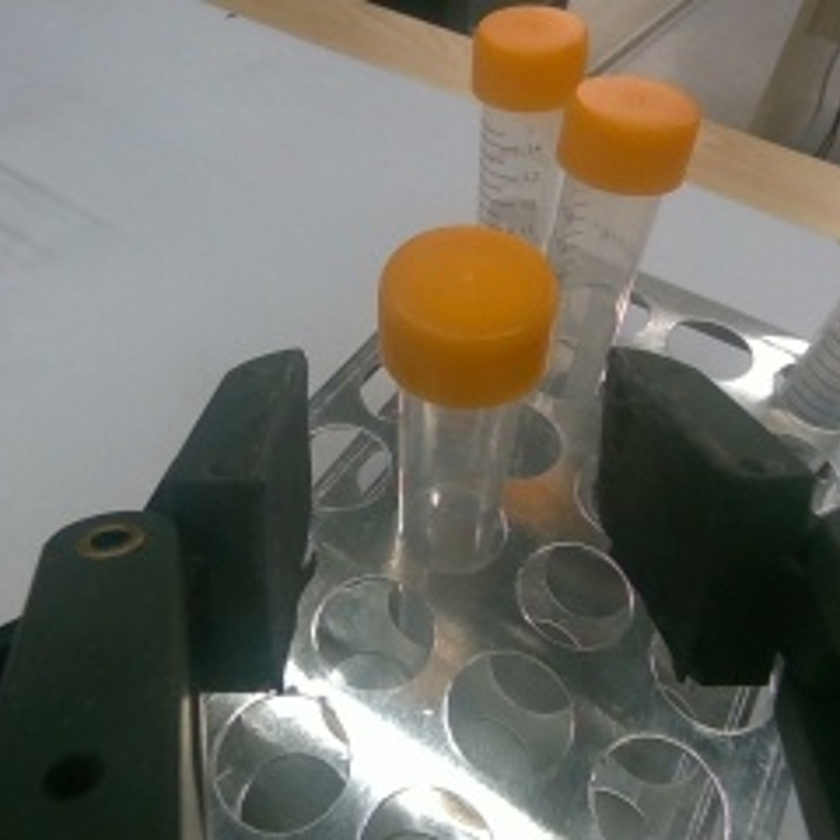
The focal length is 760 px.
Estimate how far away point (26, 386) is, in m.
0.24
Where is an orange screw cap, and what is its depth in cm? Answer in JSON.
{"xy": [530, 36], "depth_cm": 13.5}
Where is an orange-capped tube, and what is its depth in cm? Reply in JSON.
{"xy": [467, 295], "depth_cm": 8.5}
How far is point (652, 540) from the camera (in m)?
0.09
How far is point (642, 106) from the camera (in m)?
0.12
